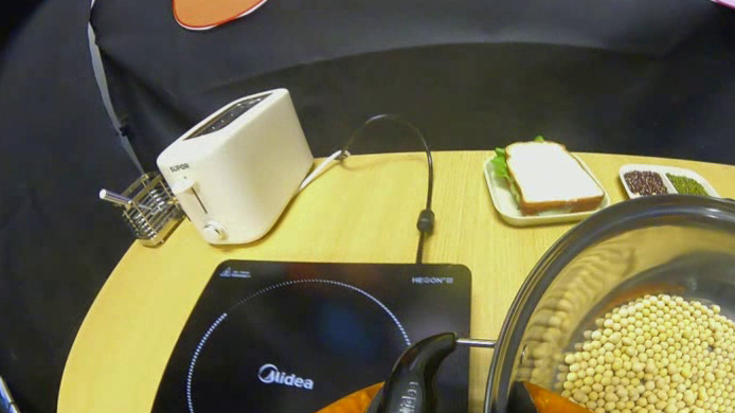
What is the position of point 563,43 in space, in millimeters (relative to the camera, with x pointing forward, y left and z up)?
(428, -291, 318)

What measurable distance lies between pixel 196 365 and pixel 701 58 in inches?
33.70

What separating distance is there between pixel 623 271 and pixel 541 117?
1.463 ft

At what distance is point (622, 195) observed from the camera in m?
0.343

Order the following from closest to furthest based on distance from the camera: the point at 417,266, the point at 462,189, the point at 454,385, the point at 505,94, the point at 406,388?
the point at 406,388 < the point at 454,385 < the point at 417,266 < the point at 462,189 < the point at 505,94

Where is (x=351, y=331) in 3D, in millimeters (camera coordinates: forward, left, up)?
(234, 16, -103)

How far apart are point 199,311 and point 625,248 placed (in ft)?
1.170

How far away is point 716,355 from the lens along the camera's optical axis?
4.26 inches

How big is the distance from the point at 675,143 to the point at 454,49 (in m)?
0.468

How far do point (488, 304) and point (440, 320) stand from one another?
0.077m

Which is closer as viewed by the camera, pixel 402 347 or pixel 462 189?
pixel 402 347

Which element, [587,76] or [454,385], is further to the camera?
[587,76]

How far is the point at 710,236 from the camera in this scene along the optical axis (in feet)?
0.435

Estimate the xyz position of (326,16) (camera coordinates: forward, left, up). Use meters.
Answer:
(0.494, 0.096, 0.365)

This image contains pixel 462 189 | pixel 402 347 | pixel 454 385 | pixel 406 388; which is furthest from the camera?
pixel 462 189

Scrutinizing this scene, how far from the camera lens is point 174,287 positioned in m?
0.399

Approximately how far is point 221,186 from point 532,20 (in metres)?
0.520

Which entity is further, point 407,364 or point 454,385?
point 454,385

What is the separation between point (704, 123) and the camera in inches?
15.08

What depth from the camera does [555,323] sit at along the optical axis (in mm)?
152

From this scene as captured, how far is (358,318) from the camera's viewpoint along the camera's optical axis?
24.3cm

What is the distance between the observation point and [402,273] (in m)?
0.271

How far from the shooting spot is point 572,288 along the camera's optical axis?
0.153m
